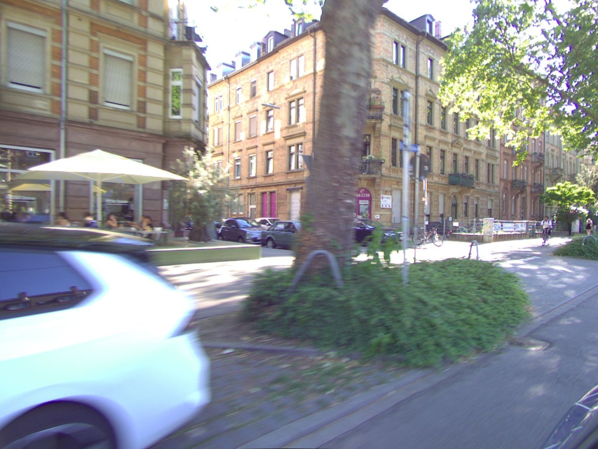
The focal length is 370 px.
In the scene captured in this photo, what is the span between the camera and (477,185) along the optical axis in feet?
117

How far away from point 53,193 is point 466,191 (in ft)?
103

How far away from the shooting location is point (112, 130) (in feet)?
45.5

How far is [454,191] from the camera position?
1262 inches

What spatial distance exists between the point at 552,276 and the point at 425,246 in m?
8.77

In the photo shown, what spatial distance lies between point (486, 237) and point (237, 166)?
25.0m

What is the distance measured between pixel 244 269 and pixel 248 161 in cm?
2687

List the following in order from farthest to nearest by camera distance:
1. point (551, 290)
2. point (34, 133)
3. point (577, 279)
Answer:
point (34, 133) > point (577, 279) > point (551, 290)

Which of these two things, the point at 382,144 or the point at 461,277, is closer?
the point at 461,277

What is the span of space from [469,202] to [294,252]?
3395 cm

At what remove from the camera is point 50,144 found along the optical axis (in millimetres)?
12792

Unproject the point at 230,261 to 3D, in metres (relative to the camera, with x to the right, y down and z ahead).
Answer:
(-1.98, 1.01, 10.56)

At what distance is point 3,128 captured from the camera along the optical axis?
11.9m

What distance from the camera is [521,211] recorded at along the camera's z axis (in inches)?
1744

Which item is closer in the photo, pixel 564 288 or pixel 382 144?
pixel 564 288

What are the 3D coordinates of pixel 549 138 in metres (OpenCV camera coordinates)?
(34.20, -11.37, 51.64)

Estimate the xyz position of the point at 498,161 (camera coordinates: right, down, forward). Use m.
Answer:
(20.90, -6.42, 39.54)

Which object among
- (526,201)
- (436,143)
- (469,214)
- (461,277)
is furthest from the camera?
(526,201)

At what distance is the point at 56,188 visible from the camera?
12943 millimetres

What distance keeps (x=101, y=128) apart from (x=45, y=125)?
178 cm

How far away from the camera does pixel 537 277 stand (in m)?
9.75

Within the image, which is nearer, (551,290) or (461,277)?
(461,277)

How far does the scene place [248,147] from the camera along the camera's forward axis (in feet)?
114
